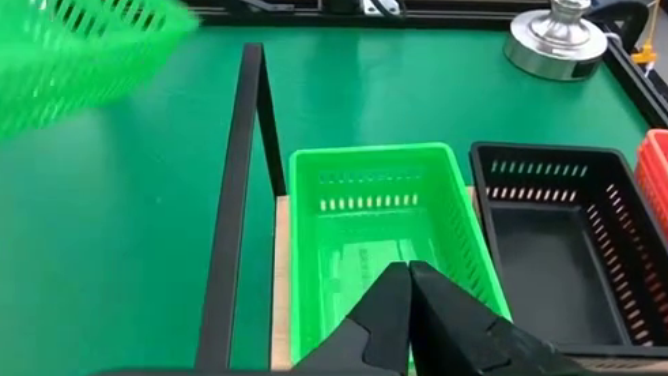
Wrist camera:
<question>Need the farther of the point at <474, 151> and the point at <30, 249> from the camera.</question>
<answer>point at <30, 249></answer>
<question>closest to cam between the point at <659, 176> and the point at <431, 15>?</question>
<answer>point at <659, 176></answer>
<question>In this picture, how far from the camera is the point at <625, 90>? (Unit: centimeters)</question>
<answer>53.2</answer>
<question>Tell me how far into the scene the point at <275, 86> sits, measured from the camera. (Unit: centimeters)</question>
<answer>54.0</answer>
